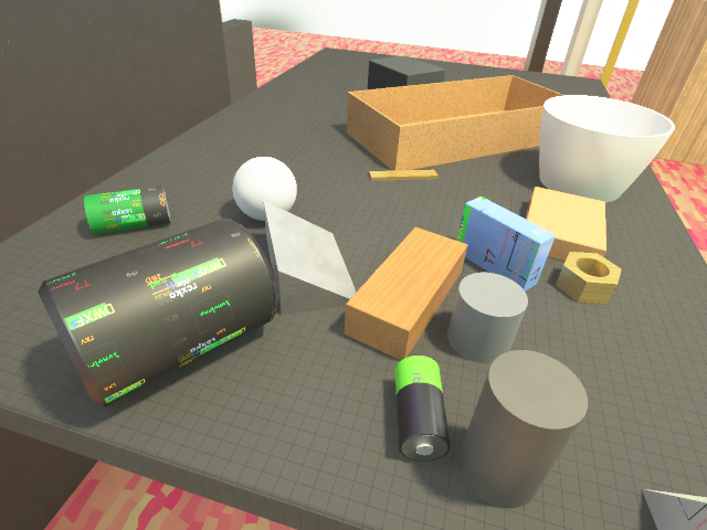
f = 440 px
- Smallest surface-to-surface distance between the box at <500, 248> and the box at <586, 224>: 2.9 centimeters
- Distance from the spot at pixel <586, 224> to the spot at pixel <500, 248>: 10.4 centimeters
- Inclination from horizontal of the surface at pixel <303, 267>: 34 degrees
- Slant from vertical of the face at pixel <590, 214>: 90 degrees
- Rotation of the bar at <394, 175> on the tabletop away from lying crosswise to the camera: 8 degrees
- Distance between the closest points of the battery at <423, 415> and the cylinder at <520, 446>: 0.7 centimeters
